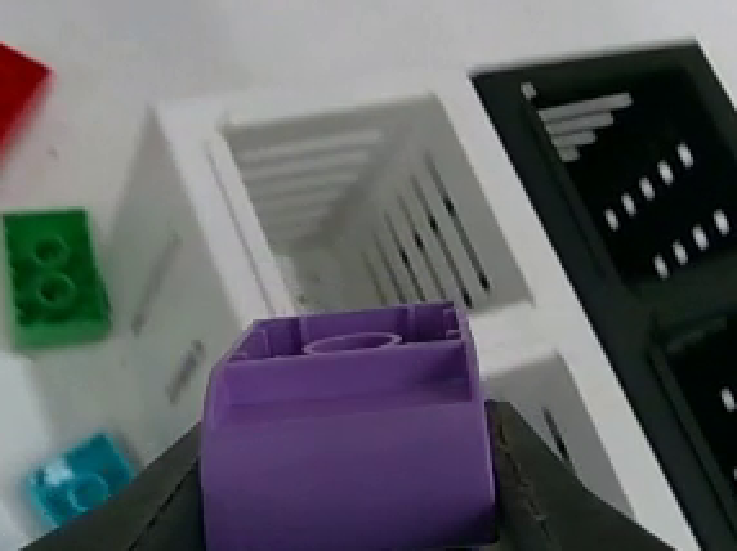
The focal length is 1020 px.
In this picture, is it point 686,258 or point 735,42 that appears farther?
point 735,42

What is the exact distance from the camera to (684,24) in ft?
1.957

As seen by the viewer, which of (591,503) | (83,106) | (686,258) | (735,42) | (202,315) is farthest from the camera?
(735,42)

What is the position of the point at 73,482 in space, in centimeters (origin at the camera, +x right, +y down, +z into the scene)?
(-9.8, 6.9, 34.1)

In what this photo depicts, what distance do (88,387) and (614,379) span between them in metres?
0.193

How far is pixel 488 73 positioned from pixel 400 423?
24.4 cm

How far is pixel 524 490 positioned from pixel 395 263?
0.269m

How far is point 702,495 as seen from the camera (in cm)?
29.4

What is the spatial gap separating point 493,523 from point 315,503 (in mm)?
20

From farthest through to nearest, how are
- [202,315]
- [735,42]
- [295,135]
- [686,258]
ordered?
[735,42] → [686,258] → [295,135] → [202,315]

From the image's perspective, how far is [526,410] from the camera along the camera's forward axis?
12.38 inches

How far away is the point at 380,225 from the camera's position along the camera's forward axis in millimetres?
375

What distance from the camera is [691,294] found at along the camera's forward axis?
1.070 ft

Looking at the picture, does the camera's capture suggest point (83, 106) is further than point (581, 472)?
Yes

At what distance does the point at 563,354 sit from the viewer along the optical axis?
298 millimetres

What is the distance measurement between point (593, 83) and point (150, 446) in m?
0.207

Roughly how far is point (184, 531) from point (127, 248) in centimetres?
24.9

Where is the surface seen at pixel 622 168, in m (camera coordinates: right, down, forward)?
(0.104, -0.043, 0.413)

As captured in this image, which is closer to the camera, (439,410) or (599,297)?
(439,410)

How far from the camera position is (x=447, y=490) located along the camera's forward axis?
0.365 feet

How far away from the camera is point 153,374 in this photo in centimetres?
34.4

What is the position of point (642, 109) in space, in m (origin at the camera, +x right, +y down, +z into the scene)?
(0.106, -0.064, 0.389)

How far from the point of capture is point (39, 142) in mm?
416
